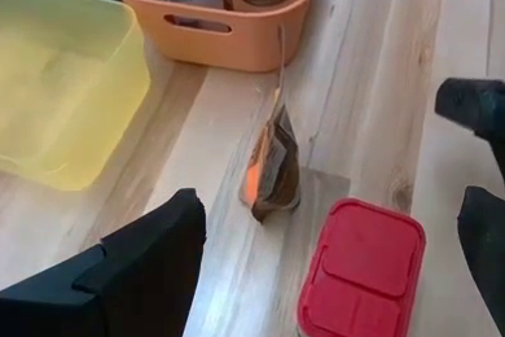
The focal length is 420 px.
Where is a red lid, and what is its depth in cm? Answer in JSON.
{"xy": [364, 268], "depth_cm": 19.0}
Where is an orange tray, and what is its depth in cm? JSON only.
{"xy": [244, 48], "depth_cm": 30.5}
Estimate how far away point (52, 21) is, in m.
0.328
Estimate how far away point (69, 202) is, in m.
0.291
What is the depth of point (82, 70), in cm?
34.3
